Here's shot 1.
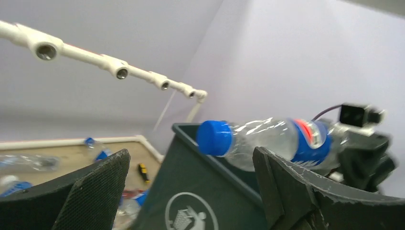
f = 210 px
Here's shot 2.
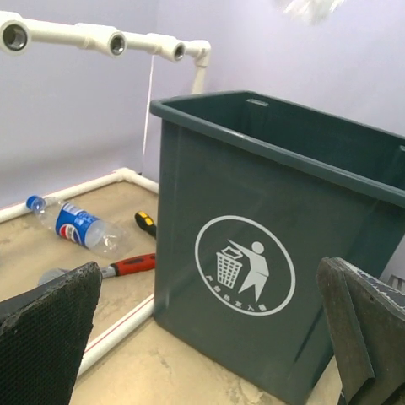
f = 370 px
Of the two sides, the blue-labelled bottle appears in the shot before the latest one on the right.
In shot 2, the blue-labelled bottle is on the left.
